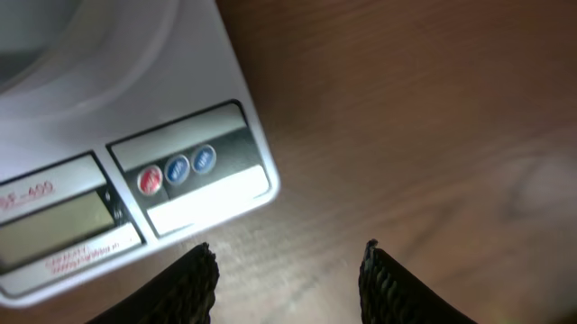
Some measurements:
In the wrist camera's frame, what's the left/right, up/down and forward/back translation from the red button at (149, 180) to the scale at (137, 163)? left: 0.4 centimeters, up: 0.9 centimeters, back: 0.4 centimeters
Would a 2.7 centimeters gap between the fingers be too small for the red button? no
